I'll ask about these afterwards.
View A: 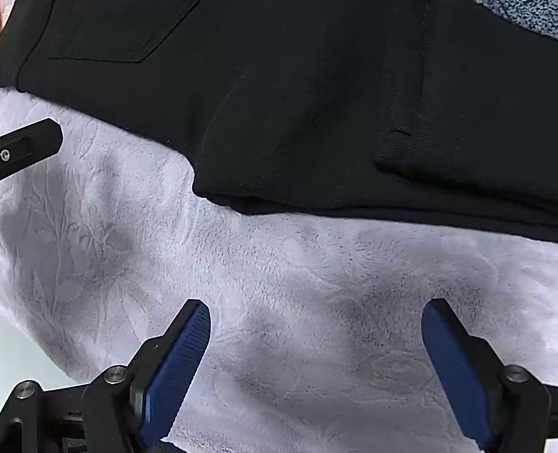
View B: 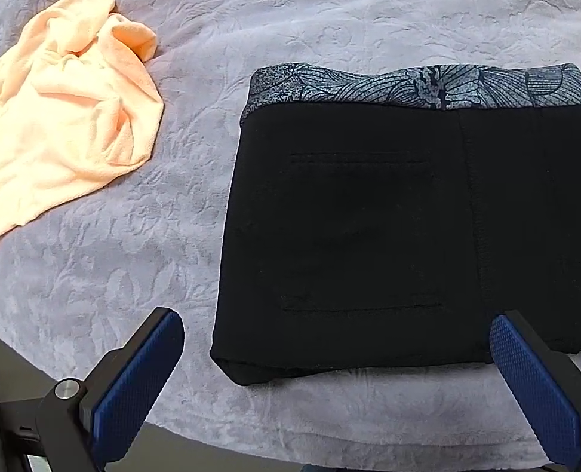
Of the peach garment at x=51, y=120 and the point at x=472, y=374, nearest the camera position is the point at x=472, y=374.
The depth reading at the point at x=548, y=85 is 19.5 cm.
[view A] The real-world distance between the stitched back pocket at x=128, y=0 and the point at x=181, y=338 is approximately 21.5 cm.
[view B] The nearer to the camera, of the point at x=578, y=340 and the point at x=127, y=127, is the point at x=578, y=340.
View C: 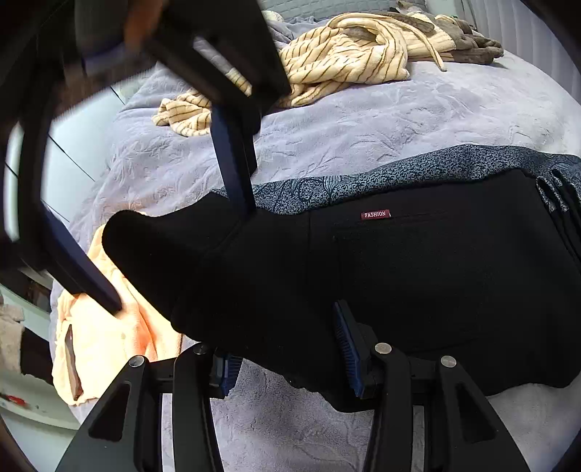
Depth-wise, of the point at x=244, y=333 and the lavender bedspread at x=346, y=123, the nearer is the point at x=244, y=333.
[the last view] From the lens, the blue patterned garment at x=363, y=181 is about 16.7 cm away.
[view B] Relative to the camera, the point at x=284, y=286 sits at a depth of 22.9 cm.
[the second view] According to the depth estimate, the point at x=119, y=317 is 30.7 cm from the camera.
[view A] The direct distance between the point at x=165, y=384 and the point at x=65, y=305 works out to 19.4 cm.
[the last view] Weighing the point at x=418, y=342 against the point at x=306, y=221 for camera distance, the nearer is the point at x=418, y=342.
